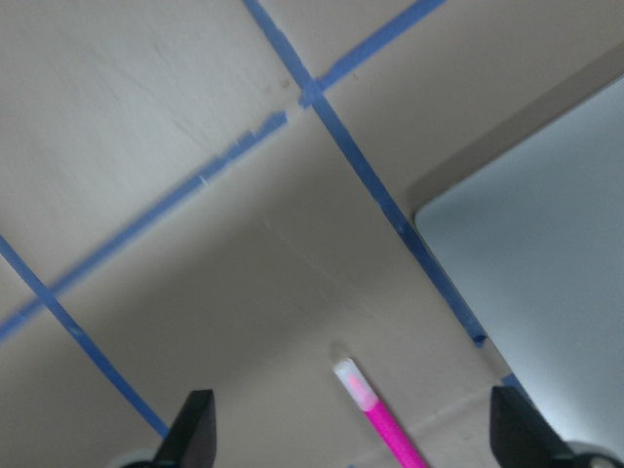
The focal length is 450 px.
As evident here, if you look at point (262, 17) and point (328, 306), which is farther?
point (328, 306)

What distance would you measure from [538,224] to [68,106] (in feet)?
1.06

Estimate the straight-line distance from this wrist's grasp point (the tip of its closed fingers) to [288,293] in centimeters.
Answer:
16.8

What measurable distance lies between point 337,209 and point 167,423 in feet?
0.71

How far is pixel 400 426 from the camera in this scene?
35.1 centimetres

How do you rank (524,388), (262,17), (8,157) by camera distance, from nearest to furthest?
(262,17) < (8,157) < (524,388)

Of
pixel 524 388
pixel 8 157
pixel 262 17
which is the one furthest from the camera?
pixel 524 388

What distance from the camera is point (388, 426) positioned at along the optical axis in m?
0.34

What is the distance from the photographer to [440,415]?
1.140ft

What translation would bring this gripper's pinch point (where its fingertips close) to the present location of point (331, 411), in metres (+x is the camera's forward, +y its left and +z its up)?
(0.189, 0.000, -0.080)

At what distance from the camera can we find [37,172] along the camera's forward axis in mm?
310

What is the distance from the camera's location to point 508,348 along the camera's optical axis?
0.32 m

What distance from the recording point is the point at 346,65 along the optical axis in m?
0.28

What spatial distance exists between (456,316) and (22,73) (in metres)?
0.34

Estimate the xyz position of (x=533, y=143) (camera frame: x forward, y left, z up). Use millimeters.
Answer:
(289, -139, 57)

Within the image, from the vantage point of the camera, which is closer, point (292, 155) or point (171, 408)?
point (292, 155)

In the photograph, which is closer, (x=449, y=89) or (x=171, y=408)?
(x=449, y=89)

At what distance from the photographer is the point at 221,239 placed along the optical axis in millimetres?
317

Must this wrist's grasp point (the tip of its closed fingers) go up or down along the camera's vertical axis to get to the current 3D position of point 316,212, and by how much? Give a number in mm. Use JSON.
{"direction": "up", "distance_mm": 73}

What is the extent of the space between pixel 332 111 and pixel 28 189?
21.8 centimetres

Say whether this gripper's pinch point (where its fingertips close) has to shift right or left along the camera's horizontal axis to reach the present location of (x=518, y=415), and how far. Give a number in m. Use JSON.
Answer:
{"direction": "right", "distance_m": 0.045}

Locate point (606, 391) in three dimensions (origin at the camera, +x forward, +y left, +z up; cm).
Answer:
(33.0, -21.3, -11.6)

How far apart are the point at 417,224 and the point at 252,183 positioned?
0.12 metres

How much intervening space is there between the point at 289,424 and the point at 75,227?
217 millimetres

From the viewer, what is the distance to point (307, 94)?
291 mm

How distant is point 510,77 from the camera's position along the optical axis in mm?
283

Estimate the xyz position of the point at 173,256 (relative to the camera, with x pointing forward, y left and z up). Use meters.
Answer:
(0.321, 0.102, -0.017)
